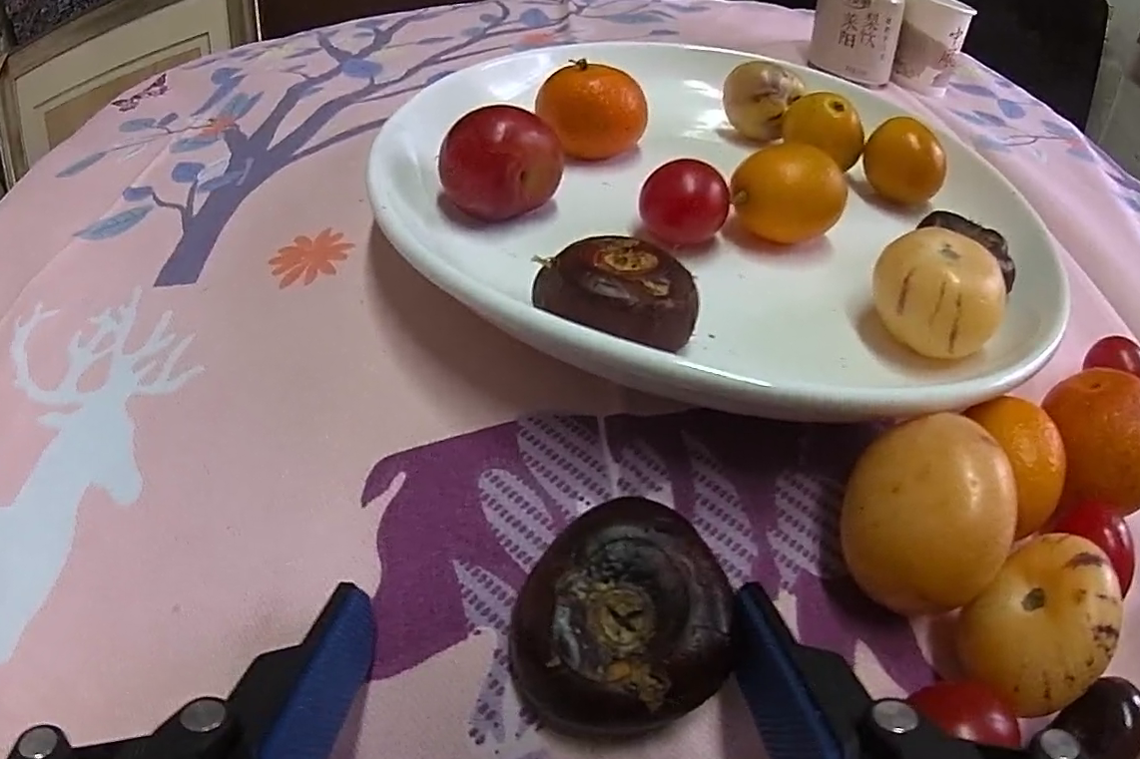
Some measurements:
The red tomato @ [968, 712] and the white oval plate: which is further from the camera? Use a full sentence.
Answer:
Looking at the red tomato @ [968, 712] and the white oval plate, the one further back is the white oval plate.
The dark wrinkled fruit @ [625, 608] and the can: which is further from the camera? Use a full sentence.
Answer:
Looking at the dark wrinkled fruit @ [625, 608] and the can, the one further back is the can.
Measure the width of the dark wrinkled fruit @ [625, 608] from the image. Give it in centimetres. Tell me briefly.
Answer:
The dark wrinkled fruit @ [625, 608] measures 4.3 cm across.
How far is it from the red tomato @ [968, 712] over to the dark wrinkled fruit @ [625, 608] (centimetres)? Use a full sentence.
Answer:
The estimated distance from the dark wrinkled fruit @ [625, 608] to the red tomato @ [968, 712] is 6.9 cm.
